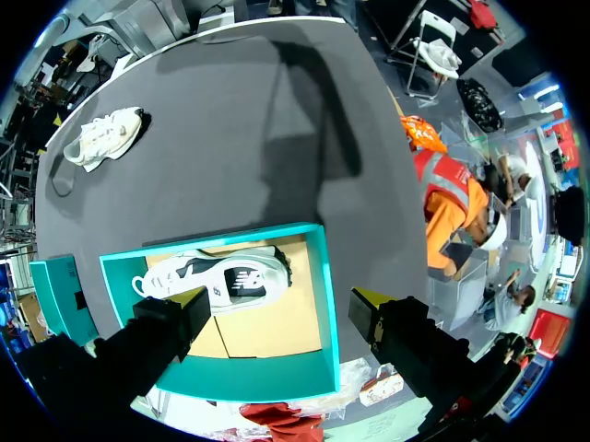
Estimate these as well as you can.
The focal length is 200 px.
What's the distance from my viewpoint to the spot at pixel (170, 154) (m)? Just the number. 0.358
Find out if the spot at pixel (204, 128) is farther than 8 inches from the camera yes
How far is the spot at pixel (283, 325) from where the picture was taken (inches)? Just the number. 14.1
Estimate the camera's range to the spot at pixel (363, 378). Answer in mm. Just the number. 817
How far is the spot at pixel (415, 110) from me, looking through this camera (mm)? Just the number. 1183
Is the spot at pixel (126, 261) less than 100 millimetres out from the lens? no
